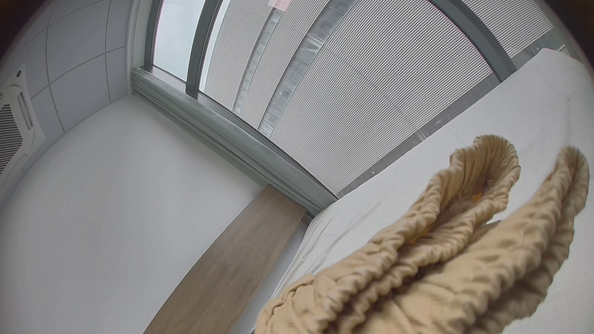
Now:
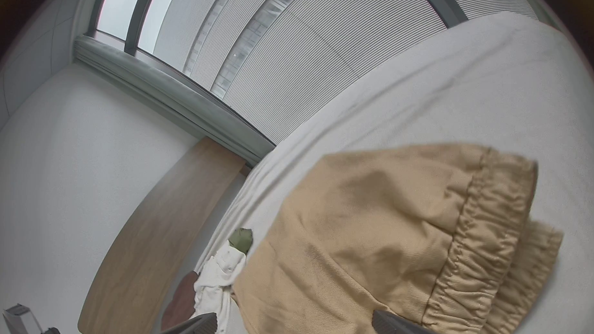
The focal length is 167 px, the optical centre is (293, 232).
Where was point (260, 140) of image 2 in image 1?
[319, 190]
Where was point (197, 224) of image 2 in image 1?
[262, 271]
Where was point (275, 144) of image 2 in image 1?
[334, 194]
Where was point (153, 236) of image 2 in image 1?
[221, 279]
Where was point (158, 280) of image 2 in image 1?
[222, 321]
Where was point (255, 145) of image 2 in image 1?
[315, 195]
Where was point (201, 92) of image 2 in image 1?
[266, 143]
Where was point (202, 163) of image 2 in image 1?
[267, 212]
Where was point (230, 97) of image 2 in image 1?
[293, 150]
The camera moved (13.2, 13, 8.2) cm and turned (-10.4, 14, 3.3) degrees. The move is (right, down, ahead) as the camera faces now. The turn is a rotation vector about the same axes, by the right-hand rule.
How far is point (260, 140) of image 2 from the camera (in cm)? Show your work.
Same point in image 1: (319, 190)
Lens distortion: too large to triangulate
Estimated depth ≈ 106.6 cm
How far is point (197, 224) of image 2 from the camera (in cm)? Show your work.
Same point in image 1: (262, 271)
Lens distortion: too large to triangulate
Estimated depth ≈ 91.1 cm
